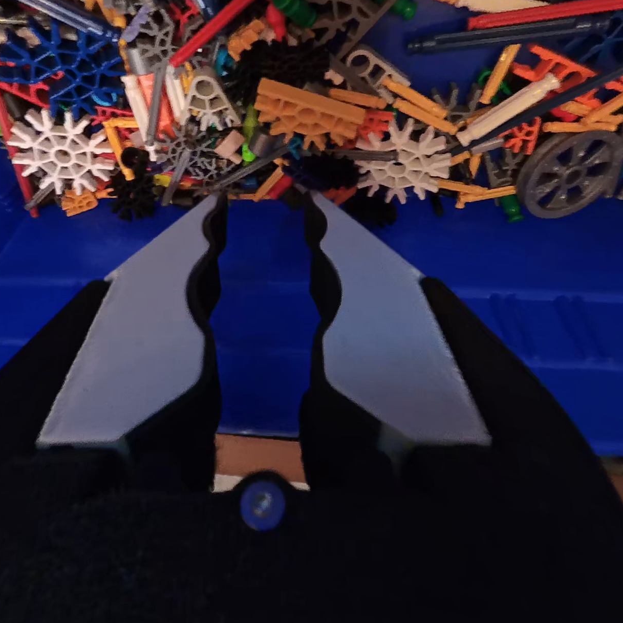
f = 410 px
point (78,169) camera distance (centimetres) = 15
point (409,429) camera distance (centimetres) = 7
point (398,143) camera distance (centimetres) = 15
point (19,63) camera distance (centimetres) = 11
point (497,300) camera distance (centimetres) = 16
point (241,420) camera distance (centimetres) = 14
